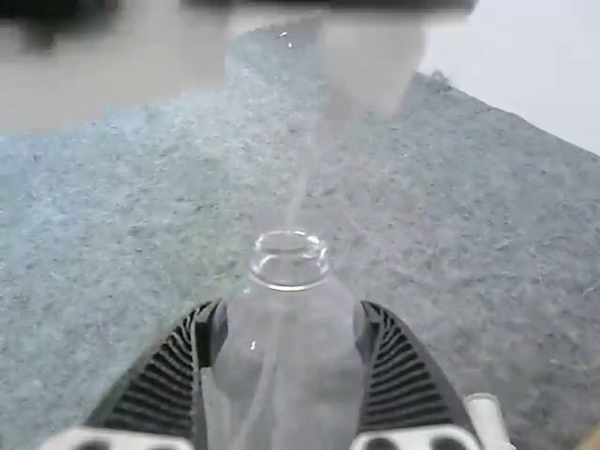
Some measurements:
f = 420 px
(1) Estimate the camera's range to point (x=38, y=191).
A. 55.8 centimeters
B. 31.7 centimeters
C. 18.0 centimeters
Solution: B
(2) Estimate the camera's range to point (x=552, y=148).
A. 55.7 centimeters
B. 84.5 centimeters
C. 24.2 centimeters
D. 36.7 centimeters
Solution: D
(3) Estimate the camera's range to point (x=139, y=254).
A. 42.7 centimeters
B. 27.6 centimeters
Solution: B
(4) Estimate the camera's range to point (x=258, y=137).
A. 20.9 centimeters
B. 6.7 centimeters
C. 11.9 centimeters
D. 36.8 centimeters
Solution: D
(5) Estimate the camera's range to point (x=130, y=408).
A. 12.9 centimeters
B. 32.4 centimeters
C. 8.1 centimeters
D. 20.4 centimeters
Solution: C
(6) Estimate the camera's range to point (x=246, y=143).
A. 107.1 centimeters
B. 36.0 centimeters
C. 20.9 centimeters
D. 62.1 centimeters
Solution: B
